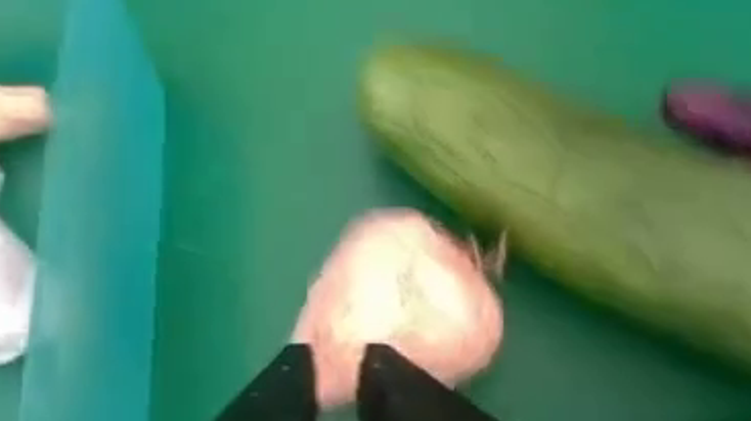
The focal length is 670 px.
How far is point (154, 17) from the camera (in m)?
0.228
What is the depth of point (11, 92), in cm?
21.8
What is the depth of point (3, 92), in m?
0.217
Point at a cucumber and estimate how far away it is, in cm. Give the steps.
Position in the image: (643, 229)
Edges: (621, 311), (682, 142)
Size in pixels = √((682 − 621)² + (311 − 142)²) = 180 px
Actual size ≈ 3.8 cm
Distance = focal length × actual size / size in pixels = 670 × 3.8 / 180 = 14.1 cm
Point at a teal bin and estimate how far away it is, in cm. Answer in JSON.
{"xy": [101, 189], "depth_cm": 17.1}
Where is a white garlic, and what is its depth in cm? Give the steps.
Position in the image: (398, 293)
Edges: (298, 322), (491, 283)
Size in pixels = √((491 − 298)² + (322 − 283)²) = 197 px
Actual size ≈ 4.6 cm
Distance = focal length × actual size / size in pixels = 670 × 4.6 / 197 = 15.6 cm
